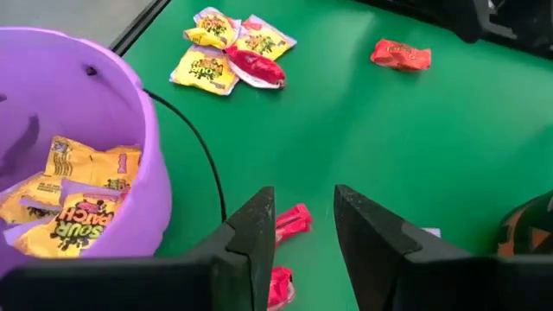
1. Would pushing the red packet seen at (394, 55) to the right, as seen from the camera, move it toward the yellow candy packet seen at (216, 31)?
No
2. Which way, right or left in the image, would the red packet seen at (394, 55) be shoved if the yellow candy packet seen at (216, 31) were pushed straight into it?
Right
